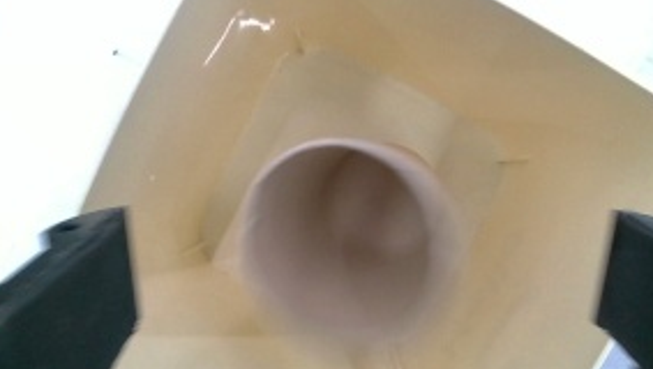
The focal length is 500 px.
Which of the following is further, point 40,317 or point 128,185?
point 128,185

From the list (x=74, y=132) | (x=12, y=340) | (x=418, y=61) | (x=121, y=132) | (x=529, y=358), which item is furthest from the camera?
(x=74, y=132)

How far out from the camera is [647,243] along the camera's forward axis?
0.085 m

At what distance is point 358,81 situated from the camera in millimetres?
282

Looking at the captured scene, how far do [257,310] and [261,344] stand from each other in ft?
0.125

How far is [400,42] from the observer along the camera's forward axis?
21.5cm

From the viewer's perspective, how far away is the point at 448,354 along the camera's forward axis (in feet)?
0.772

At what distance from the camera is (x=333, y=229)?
0.925 ft

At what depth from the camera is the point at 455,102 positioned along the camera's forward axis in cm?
26.3

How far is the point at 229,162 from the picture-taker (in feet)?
0.932

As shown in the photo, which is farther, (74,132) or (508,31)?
(74,132)

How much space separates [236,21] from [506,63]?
9.7 centimetres

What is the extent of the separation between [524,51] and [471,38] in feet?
0.064

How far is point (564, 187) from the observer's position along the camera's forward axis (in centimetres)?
20.8

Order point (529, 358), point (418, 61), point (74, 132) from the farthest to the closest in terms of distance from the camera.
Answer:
point (74, 132), point (418, 61), point (529, 358)

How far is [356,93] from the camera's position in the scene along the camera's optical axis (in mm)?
283

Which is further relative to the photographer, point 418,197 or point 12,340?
point 418,197

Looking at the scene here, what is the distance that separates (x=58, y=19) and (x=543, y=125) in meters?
0.273

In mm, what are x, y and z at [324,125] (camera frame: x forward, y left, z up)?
(283, 1, 33)

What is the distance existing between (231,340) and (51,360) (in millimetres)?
159

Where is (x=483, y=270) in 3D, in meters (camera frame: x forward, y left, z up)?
(0.251, -0.078, -0.043)

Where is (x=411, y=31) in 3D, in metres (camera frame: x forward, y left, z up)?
(0.194, -0.033, 0.059)
